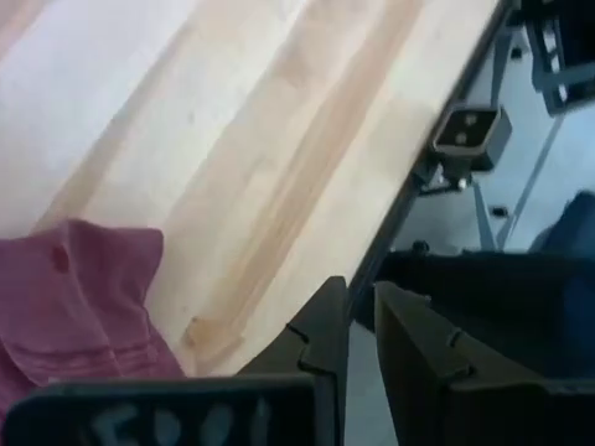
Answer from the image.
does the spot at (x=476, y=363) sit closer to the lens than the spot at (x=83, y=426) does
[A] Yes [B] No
[B]
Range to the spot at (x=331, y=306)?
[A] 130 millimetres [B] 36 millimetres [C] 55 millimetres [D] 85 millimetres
[D]
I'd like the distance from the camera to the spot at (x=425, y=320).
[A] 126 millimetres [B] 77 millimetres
[B]
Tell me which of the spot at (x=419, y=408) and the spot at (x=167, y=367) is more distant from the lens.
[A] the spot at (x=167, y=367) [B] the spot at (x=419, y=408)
[A]
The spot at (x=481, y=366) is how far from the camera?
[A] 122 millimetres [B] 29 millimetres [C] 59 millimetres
[C]
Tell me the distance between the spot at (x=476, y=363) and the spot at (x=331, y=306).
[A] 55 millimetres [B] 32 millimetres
[B]
